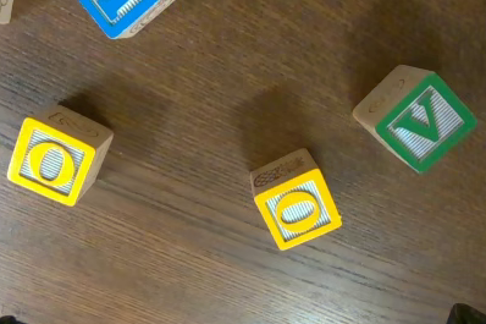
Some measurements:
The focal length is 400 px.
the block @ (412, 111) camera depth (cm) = 15.3
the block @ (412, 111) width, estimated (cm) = 4.0
